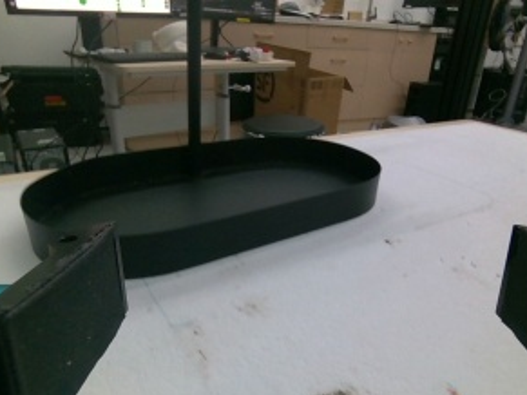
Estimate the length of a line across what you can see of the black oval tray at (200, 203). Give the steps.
Actual span ≈ 25.4 cm
Edge pixels: (27, 228), (376, 185)
Span in the image = √((376 − 27)² + (228 − 185)²) = 352 px
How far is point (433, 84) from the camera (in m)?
2.925
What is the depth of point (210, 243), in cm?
25.0
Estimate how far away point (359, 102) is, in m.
3.164
